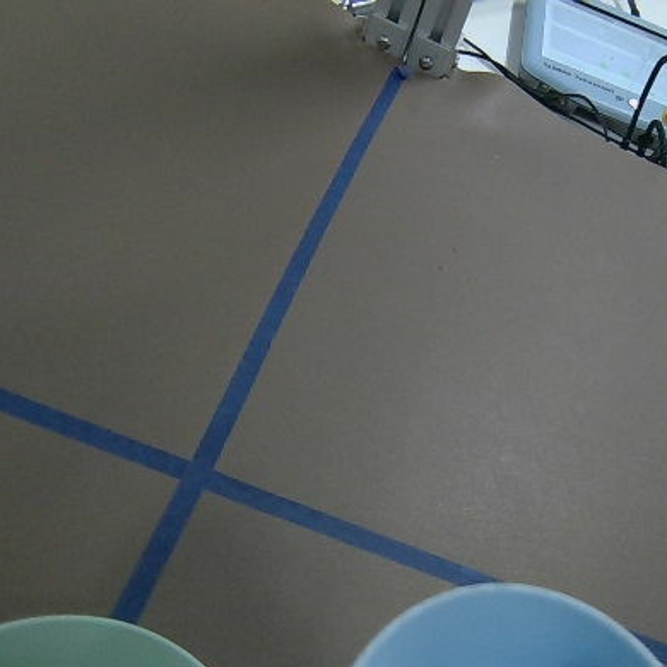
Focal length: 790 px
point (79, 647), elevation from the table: 0.04 meters
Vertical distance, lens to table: 0.31 meters
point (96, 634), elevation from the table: 0.04 meters
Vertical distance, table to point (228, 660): 0.00 meters
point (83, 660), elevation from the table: 0.03 meters
